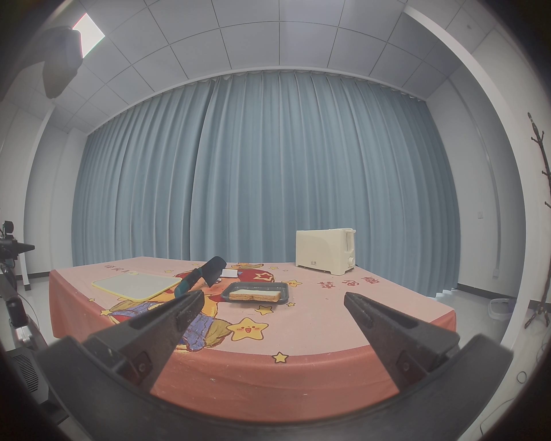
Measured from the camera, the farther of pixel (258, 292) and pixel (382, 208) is pixel (382, 208).
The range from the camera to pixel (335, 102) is 1.3m.
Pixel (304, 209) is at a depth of 1.2m.
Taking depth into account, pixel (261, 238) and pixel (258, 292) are 0.9m apart.
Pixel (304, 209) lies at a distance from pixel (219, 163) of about 0.9m.
